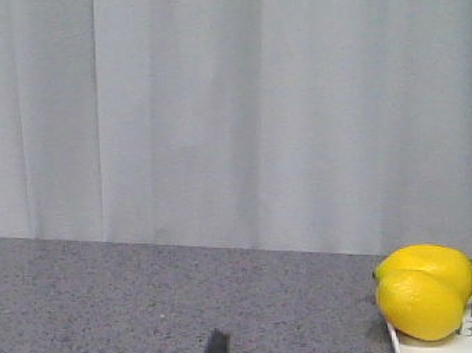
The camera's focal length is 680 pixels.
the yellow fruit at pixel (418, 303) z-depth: 55.9 cm
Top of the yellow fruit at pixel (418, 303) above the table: 6.2 cm
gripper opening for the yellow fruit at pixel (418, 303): 5.3 cm
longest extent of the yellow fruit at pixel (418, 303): 7.4 cm
